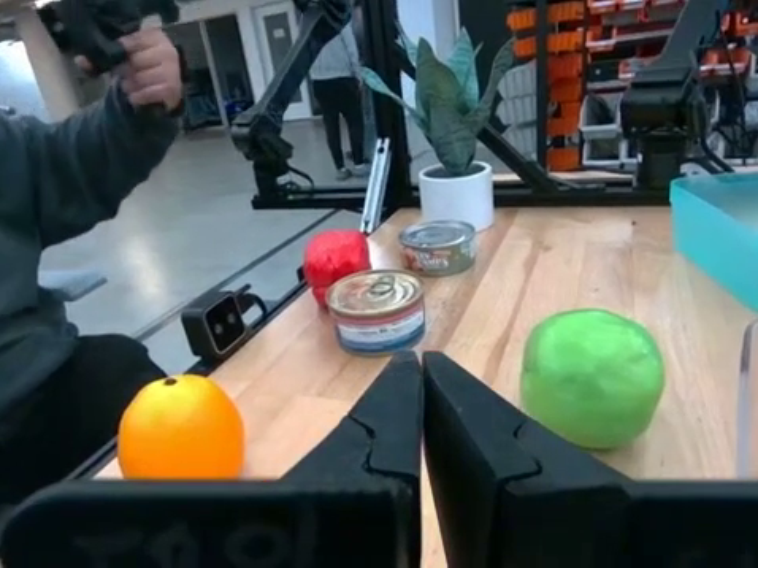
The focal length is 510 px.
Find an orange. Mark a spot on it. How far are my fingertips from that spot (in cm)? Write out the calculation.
Where the fingertips would meet: at (417, 372), depth ≈ 10.9 cm
Orange: at (183, 426), depth ≈ 28.3 cm
Ahead = object depth - fingertip depth = 28.3 - 10.9 = 17.4 cm
Right of the fingertips ≈ -11.3 cm
Down from the fingertips ≈ 6.0 cm
Straight-line distance = √(ahead² + right² + down²) = √(17.4² + (-11.3)² + 6.0²) = 21.6 cm
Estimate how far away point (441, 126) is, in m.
0.60
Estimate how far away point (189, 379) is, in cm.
30.3
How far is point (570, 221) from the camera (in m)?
0.65
